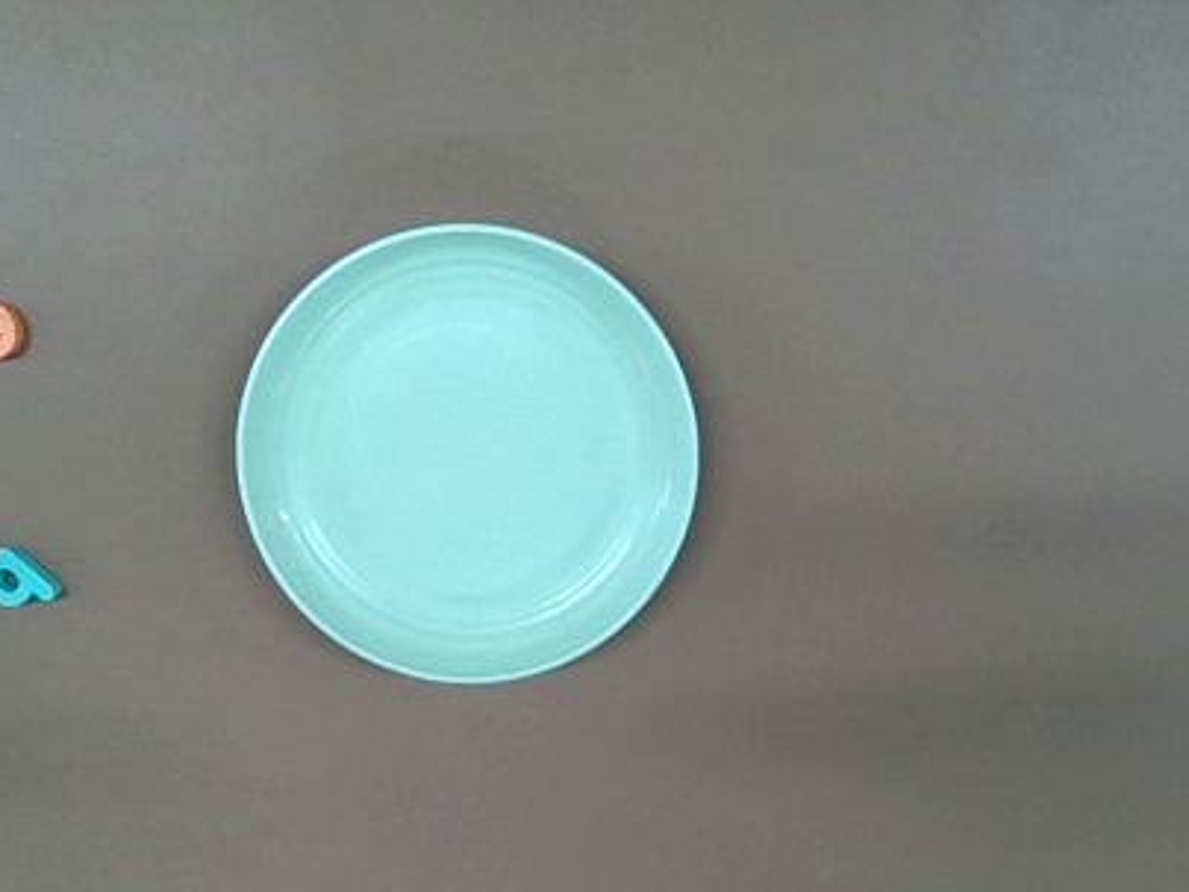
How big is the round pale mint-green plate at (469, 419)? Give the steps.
True size ≈ 19.6 cm
Edges: (236, 453), (696, 453)
Apparent size = 696 - 236 = 460 px
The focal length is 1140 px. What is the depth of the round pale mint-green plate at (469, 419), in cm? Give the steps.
Distance = focal length × true size / apparent size = 1140 × 19.6 / 460 = 48.6 cm
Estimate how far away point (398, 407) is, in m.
0.500
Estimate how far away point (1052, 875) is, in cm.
57.2
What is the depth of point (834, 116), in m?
0.471
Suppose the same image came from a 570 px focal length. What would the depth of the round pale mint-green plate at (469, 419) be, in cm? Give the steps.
Distance = focal length × true size / apparent size = 570 × 19.6 / 460 = 24.3 cm
